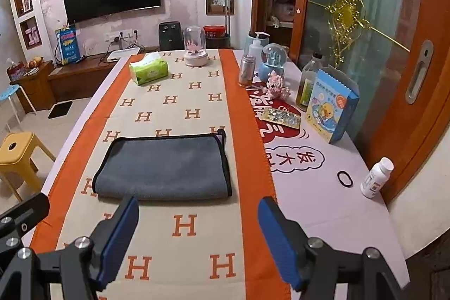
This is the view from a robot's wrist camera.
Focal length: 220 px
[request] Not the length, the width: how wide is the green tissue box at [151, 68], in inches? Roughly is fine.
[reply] 6 inches
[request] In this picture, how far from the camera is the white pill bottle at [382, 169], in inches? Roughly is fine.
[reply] 14 inches
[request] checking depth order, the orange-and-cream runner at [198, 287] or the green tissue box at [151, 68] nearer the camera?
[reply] The orange-and-cream runner
